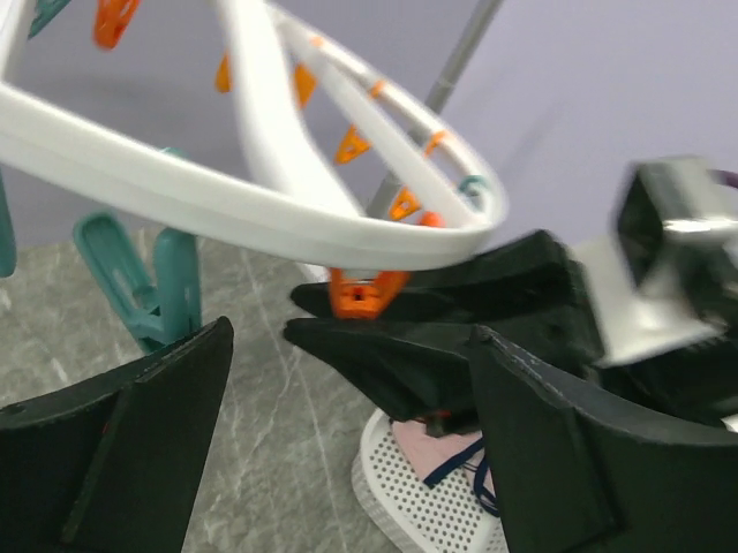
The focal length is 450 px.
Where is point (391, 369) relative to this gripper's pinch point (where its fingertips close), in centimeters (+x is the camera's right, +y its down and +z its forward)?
(1.7, 2.3, 5.5)

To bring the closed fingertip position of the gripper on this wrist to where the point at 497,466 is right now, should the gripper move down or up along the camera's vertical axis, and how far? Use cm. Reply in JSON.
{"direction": "down", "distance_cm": 3.1}

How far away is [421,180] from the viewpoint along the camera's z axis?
22.0cm

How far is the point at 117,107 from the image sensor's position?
0.513 meters

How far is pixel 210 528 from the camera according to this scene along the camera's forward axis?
45.7cm

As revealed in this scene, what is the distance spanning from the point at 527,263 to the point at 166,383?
14.9 cm

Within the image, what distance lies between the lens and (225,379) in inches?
5.64

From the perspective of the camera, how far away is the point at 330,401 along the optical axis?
61.8cm

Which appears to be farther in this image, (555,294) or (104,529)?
(555,294)

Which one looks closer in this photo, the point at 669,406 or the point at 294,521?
the point at 669,406

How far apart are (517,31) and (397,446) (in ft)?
2.251

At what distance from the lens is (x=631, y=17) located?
63.4cm

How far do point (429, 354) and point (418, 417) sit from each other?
0.157ft

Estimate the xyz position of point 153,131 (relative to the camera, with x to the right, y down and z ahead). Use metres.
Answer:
(-0.269, -0.186, 0.564)

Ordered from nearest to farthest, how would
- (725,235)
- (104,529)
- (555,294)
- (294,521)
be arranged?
(104,529) < (725,235) < (555,294) < (294,521)

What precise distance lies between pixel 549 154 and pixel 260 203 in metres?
0.745

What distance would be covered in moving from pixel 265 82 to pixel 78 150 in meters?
0.080

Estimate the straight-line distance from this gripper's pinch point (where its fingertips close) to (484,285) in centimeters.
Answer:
7.7

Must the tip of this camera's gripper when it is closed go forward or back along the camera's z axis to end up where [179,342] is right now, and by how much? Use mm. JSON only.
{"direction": "back", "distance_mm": 31}

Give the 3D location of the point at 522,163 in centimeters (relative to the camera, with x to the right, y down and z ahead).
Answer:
(27.3, -20.5, 78.9)

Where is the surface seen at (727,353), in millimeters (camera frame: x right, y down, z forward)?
(160, 33, 199)

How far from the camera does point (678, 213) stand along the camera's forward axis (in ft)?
0.504

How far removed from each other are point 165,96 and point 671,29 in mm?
670

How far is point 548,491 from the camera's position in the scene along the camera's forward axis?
8.4 cm

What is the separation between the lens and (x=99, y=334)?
534mm

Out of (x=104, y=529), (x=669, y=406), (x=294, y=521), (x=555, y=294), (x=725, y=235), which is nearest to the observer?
(x=104, y=529)
